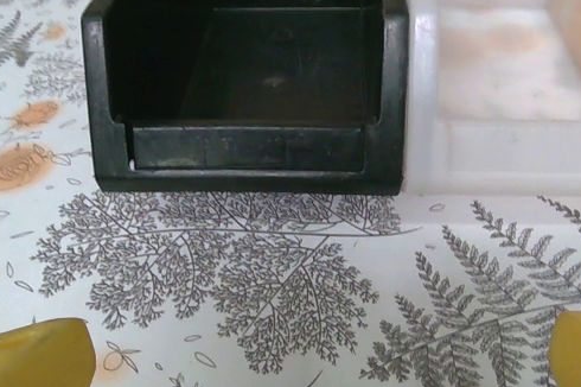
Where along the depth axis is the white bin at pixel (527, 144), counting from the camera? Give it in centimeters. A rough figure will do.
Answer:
roughly 18 centimetres
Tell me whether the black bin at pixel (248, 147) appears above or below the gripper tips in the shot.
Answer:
above
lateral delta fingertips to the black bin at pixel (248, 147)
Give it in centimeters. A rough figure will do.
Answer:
3 centimetres left
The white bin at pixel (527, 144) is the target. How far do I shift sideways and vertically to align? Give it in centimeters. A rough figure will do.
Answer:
8 centimetres right, 0 centimetres up
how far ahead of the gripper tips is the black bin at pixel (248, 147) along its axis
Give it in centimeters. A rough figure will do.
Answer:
roughly 9 centimetres
